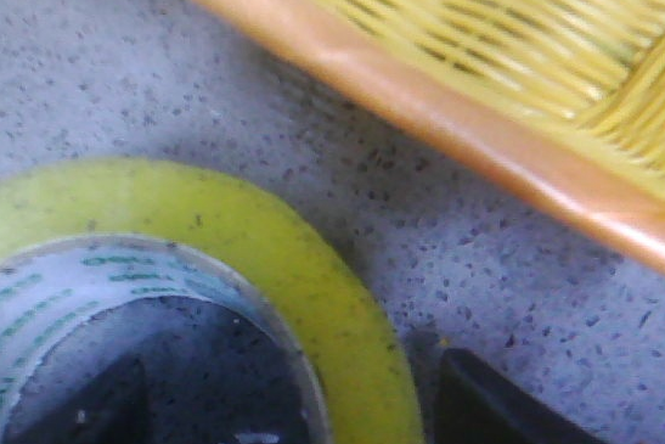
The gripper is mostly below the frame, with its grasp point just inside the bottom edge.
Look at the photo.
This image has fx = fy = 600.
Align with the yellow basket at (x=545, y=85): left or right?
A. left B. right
B
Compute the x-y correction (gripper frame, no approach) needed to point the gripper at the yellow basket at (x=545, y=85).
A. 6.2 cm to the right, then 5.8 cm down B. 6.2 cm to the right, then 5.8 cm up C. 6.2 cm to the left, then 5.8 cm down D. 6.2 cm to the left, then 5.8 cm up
B
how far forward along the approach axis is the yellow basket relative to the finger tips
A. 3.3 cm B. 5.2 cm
B
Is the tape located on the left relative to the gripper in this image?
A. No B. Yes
B
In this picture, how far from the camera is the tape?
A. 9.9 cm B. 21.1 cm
A
